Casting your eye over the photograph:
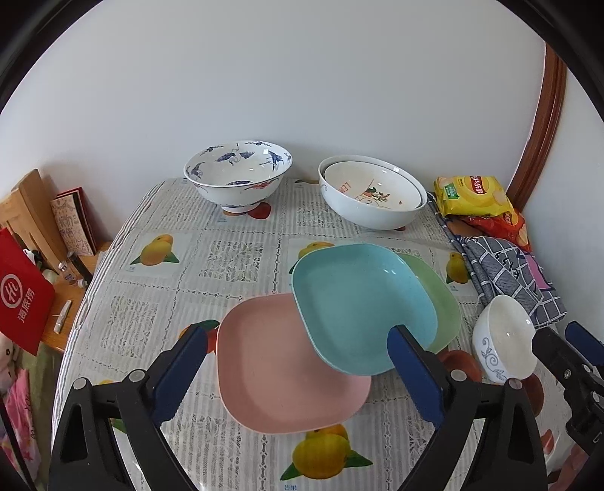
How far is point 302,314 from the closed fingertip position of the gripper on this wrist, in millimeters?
67

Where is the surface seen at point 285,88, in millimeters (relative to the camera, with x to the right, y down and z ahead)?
(-24, -328, 346)

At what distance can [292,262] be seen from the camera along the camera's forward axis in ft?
1.02

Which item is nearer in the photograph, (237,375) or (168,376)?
(168,376)

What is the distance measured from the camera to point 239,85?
1.099 ft

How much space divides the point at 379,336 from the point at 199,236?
0.945 feet

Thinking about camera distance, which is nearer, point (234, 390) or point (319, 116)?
point (234, 390)

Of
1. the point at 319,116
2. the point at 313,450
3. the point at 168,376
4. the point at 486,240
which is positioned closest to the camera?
the point at 168,376

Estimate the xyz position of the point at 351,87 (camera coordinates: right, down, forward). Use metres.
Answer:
(0.101, -0.336, 0.342)

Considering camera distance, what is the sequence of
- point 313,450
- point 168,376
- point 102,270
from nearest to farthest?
point 168,376 → point 313,450 → point 102,270

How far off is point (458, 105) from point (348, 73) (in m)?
0.27

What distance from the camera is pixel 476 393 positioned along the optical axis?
0.166ft

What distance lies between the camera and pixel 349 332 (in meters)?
0.22

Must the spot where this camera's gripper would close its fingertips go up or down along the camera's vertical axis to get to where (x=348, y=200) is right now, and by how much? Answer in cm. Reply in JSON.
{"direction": "up", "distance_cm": 12.3}

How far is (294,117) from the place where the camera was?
15.39 inches

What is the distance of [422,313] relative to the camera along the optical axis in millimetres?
218

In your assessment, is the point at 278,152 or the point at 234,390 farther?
the point at 278,152

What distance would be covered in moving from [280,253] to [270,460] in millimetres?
258

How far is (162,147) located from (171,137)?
1.36 inches

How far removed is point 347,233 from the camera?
1.202 ft

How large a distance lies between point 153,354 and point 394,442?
278 millimetres

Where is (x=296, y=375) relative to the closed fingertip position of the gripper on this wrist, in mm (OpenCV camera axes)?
(-1, 78, 84)

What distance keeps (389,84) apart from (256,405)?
1.807ft

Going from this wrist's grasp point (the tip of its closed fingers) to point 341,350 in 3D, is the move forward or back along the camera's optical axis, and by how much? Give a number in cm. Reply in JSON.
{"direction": "forward", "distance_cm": 7.0}

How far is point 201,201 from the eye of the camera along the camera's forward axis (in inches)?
15.75

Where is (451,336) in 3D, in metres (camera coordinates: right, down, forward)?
(0.182, 0.088, 0.222)

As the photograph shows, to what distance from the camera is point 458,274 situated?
0.33 metres
